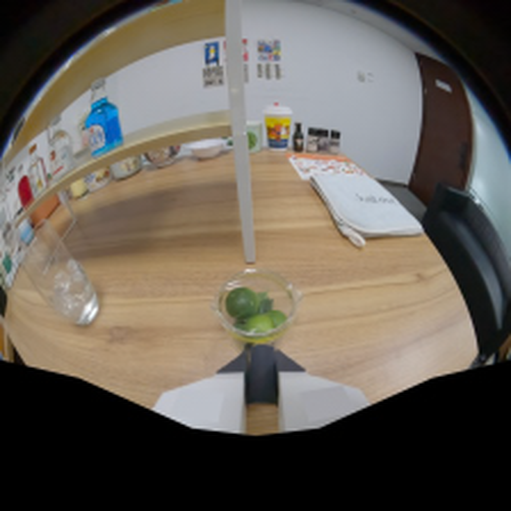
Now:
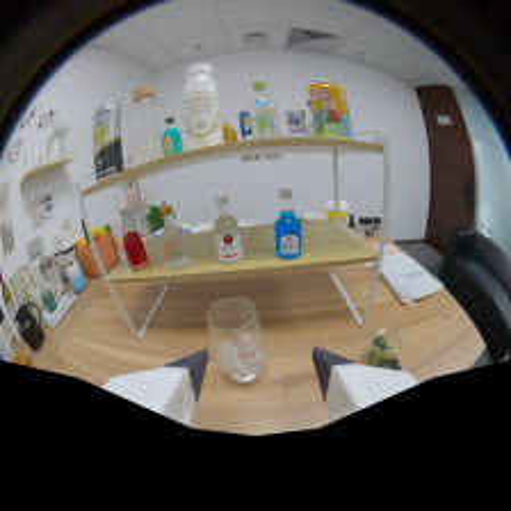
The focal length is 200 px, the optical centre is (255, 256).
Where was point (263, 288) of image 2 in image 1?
[150, 206]
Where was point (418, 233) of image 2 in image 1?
[402, 178]
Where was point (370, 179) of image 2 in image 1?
[351, 111]
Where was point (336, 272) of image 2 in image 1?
[249, 183]
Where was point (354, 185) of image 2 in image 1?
[331, 115]
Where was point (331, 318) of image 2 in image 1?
[209, 244]
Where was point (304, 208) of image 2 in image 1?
hidden
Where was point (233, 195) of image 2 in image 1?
hidden
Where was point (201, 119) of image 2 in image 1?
out of view
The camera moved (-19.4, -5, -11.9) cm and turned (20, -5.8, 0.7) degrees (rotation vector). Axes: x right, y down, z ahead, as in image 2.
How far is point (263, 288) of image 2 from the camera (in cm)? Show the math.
In image 1: (150, 206)
Lens distortion: too large to triangulate
Estimated depth: about 50.5 cm
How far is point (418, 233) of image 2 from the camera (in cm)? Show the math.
In image 1: (402, 178)
Lens distortion: too large to triangulate
Estimated depth: about 216.7 cm
